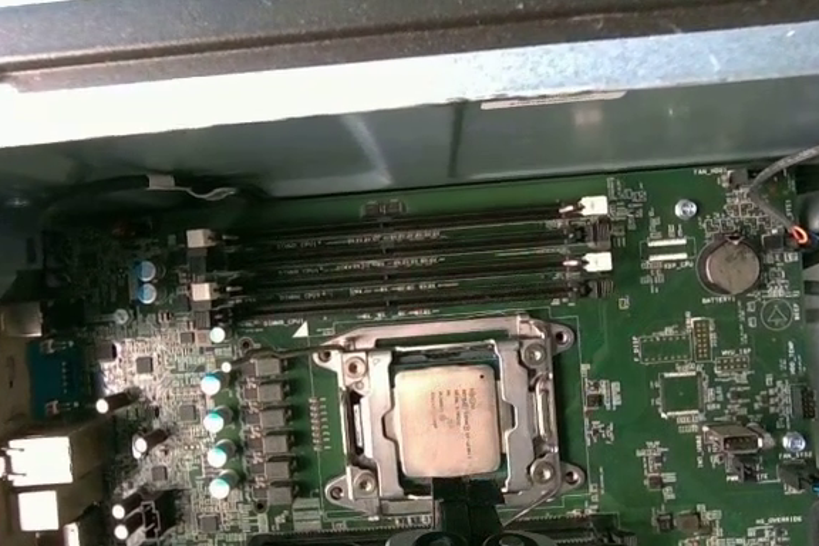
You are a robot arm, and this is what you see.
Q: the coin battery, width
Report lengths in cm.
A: I'd put it at 2.2 centimeters.
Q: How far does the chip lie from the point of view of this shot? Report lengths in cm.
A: Close to 21.5 centimeters.
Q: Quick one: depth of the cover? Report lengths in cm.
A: Looks like 21.6 centimeters.
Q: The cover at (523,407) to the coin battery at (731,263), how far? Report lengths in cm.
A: ~9.6 centimeters
